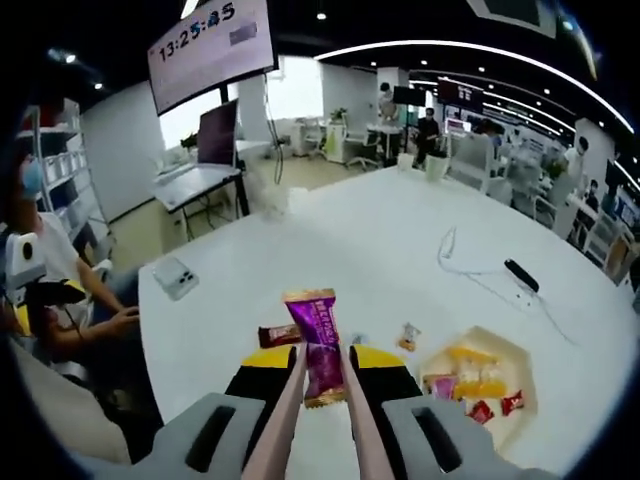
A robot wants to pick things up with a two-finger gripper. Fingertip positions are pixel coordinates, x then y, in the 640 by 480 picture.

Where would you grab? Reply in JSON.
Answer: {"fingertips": [[159, 288], [188, 265]]}

